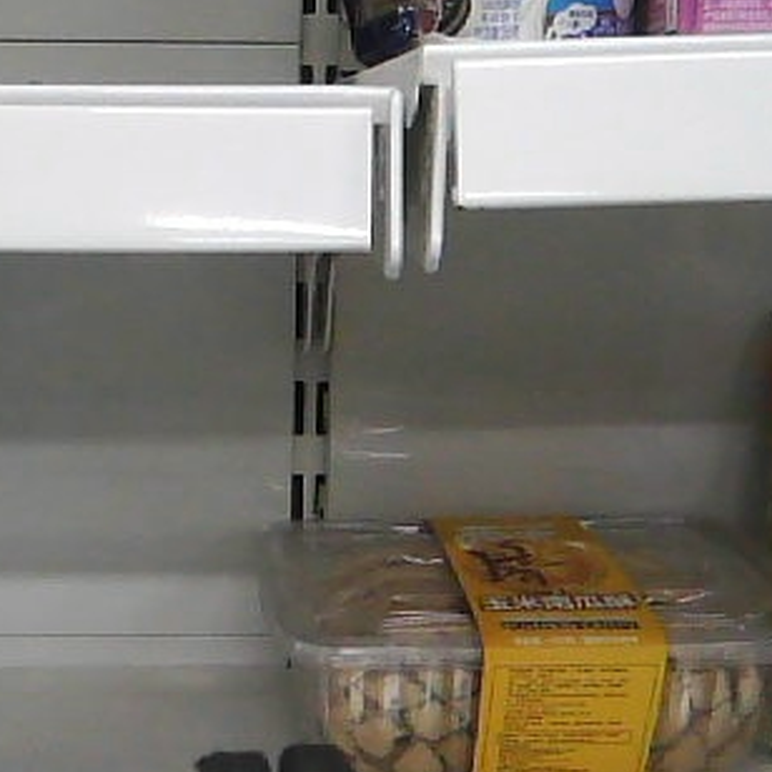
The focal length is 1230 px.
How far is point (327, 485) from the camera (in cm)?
65.3
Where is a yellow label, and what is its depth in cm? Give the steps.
Position in the image: (552, 660)
Opposite edges: (482, 669), (669, 648)
Apparent size = √((669 − 482)² + (669 − 648)²) = 188 px
Real size ≈ 7.6 cm
Depth = focal length × real size ÷ apparent size = 1230 × 7.6 ÷ 188 = 49.7 cm
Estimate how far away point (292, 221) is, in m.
0.248
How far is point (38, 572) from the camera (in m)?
0.664
